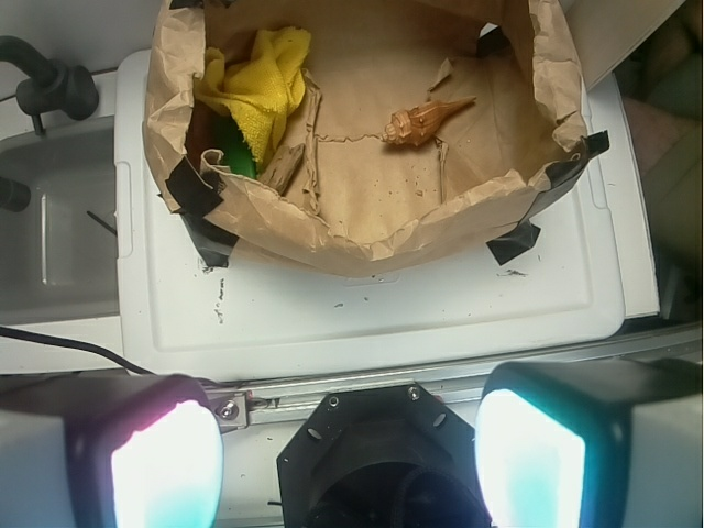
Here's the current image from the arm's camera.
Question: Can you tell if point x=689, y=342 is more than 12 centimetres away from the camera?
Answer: yes

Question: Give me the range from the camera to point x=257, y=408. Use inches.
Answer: 11.2 inches

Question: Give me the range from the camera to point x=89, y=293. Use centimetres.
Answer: 32.4 centimetres

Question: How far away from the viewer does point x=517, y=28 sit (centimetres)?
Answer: 23.4 centimetres

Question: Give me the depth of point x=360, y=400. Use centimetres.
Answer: 27.2 centimetres

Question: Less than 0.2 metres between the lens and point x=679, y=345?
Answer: no

